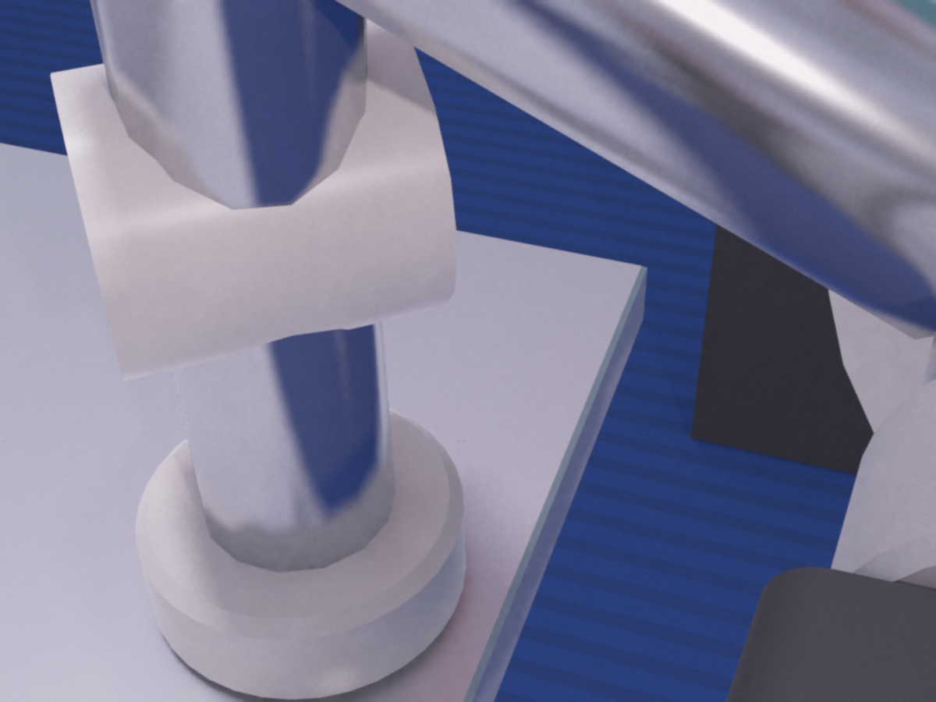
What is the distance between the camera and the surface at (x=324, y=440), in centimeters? 35.2 centimeters
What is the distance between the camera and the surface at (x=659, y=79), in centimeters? 23.5 centimeters
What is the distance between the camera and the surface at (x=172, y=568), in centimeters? 38.3 centimeters
